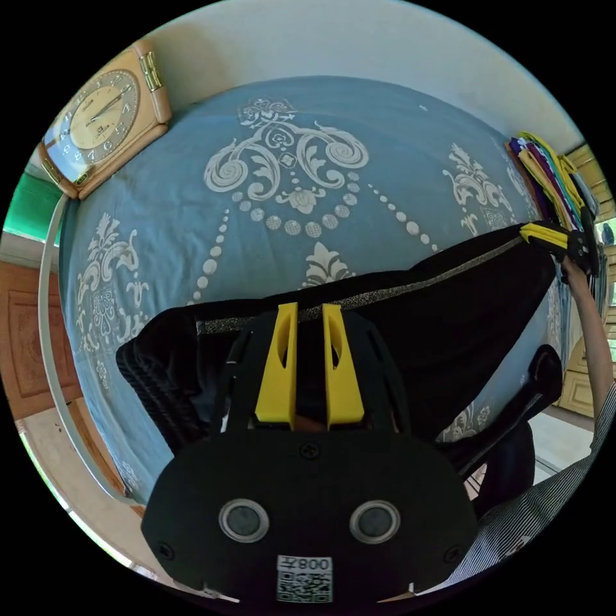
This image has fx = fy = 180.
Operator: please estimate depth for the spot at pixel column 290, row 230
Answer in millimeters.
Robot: Roughly 195 millimeters
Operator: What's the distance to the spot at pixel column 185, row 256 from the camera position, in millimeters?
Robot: Roughly 192 millimeters
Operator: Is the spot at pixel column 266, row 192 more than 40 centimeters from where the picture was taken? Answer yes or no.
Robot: No
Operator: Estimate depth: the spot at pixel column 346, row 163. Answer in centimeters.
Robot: Roughly 19.9 centimeters
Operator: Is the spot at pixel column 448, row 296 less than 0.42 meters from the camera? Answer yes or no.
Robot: Yes
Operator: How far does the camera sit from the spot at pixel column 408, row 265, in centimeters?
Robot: Roughly 19.7 centimeters
